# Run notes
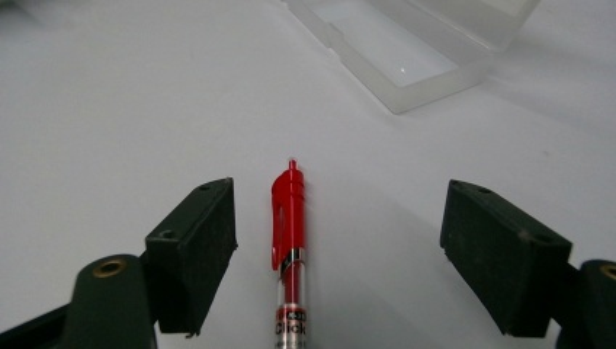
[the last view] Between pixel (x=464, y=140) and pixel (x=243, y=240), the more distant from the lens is pixel (x=464, y=140).
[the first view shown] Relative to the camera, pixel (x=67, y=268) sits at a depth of 0.15 metres.
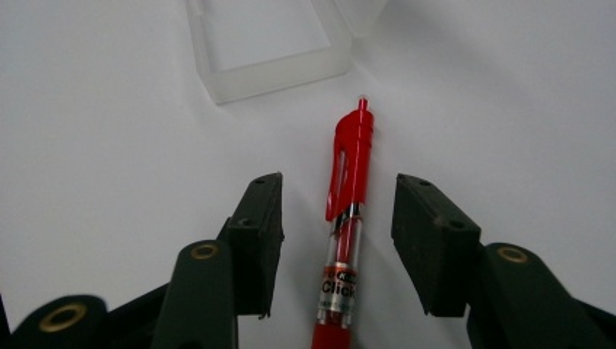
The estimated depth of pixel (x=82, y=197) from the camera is 0.13 metres.
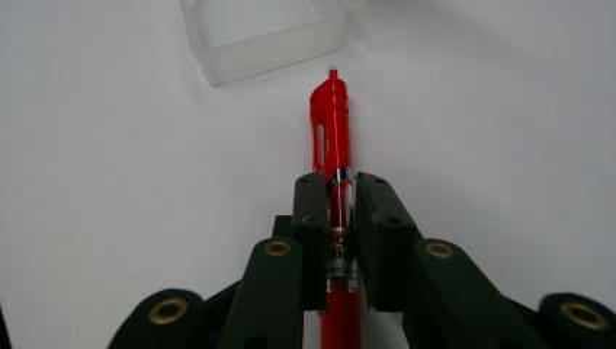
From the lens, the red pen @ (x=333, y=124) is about 0.10 metres away.
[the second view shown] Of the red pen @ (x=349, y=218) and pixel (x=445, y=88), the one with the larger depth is pixel (x=445, y=88).
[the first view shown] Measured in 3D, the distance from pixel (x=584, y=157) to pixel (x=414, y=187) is 0.09 metres.
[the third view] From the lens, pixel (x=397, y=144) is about 0.13 metres away.
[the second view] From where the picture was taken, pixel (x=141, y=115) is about 0.15 metres away.
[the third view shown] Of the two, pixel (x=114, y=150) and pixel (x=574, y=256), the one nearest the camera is pixel (x=574, y=256).
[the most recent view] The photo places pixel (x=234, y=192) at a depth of 0.12 metres.
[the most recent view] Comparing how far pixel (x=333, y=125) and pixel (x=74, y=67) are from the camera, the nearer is pixel (x=333, y=125).
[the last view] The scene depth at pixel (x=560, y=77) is 0.14 metres.
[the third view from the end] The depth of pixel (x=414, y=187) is 0.16 metres.
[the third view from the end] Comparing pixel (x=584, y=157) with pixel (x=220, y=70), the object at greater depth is pixel (x=220, y=70).
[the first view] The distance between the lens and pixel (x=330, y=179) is 0.17 metres.
